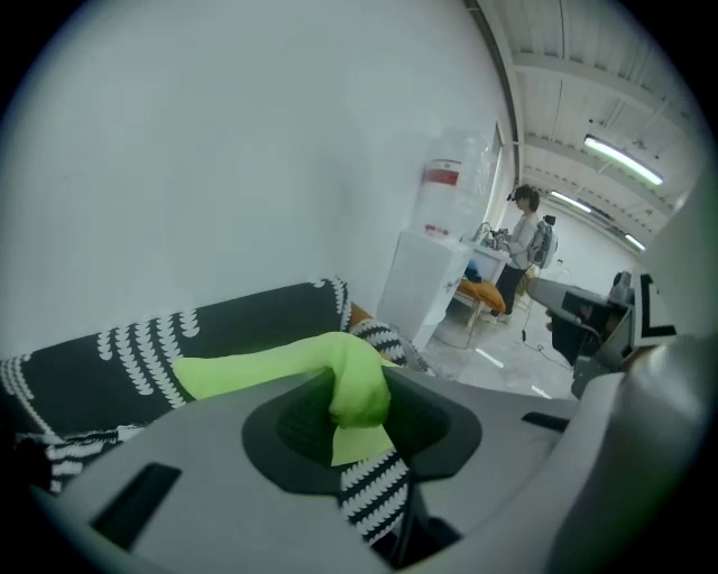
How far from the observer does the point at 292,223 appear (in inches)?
17.88

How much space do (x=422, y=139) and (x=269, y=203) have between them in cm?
72.0

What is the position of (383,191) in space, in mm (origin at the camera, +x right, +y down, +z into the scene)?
(104, -362, 616)

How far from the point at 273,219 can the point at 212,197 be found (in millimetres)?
160

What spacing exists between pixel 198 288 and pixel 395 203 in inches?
30.26

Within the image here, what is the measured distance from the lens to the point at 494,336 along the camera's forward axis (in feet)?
5.193

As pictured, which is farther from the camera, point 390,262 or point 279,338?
point 390,262

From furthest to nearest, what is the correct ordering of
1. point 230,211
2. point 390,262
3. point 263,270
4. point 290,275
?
1. point 390,262
2. point 290,275
3. point 263,270
4. point 230,211

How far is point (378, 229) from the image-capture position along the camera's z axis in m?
0.704

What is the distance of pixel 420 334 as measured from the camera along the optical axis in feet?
2.935

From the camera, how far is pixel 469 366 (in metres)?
1.186

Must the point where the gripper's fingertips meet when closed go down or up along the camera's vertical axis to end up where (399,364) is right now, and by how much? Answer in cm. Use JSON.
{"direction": "down", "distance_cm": 20.3}

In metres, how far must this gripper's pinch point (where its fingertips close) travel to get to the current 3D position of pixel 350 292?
0.666

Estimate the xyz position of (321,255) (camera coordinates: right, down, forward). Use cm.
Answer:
(-12.1, -9.7, 57.4)

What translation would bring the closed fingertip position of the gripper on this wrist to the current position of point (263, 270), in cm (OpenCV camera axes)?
(-27.9, -9.0, 34.7)

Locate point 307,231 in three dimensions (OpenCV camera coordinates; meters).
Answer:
(-0.149, -0.159, 0.500)

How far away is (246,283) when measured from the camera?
17.21 inches

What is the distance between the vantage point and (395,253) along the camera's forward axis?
34.33 inches

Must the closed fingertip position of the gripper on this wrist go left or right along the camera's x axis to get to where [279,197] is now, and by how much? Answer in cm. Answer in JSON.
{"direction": "left", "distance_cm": 20.8}

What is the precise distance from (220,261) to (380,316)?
34.81 inches

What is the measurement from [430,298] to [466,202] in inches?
18.42

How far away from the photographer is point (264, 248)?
0.432m

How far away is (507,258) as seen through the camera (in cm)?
130.7

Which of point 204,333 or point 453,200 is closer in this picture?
point 204,333

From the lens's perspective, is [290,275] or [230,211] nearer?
[230,211]

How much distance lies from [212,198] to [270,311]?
333 millimetres

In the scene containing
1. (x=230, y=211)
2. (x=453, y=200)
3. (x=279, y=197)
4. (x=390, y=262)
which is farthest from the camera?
(x=390, y=262)
